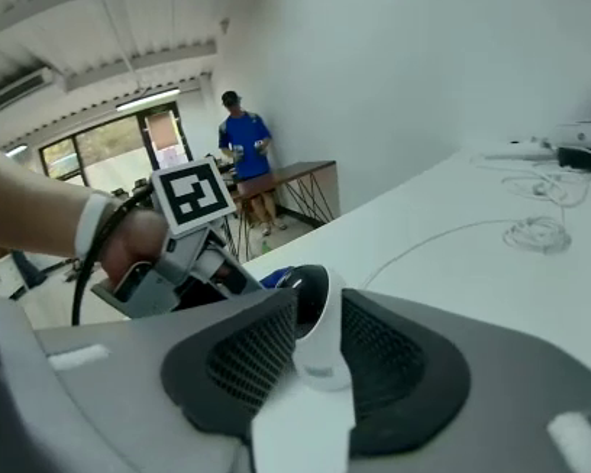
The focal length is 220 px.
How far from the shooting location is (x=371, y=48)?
0.78 meters

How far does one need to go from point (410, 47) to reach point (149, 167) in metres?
4.96

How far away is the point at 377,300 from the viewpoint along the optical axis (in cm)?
9.9

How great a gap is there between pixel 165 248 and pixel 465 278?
1.074ft

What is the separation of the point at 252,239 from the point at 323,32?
6.878 ft

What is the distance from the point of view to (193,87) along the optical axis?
140.91 inches

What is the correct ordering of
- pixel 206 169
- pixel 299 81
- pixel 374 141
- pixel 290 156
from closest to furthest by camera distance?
pixel 206 169 → pixel 374 141 → pixel 299 81 → pixel 290 156

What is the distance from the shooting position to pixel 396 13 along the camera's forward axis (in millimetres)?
571

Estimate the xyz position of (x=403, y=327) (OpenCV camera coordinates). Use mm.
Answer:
(38, 35, 74)

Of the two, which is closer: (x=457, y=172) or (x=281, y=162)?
(x=457, y=172)

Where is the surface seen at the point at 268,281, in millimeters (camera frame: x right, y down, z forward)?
(-31, 53, 263)

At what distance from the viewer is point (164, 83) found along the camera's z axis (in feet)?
10.92

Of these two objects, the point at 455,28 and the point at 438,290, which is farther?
the point at 455,28

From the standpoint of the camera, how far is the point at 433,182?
0.52 meters

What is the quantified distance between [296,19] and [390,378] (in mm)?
1839

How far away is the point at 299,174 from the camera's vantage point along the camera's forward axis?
4.826 feet

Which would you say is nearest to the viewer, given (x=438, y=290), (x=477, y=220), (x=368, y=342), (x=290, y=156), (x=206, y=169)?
(x=368, y=342)

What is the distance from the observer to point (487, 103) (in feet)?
1.71

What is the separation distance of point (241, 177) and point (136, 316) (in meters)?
2.24

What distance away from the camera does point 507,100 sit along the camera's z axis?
0.45 m

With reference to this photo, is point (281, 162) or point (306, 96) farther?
point (281, 162)

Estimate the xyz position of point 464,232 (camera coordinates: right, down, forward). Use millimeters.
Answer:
(278, 6, 306)

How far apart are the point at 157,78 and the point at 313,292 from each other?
15.591 feet
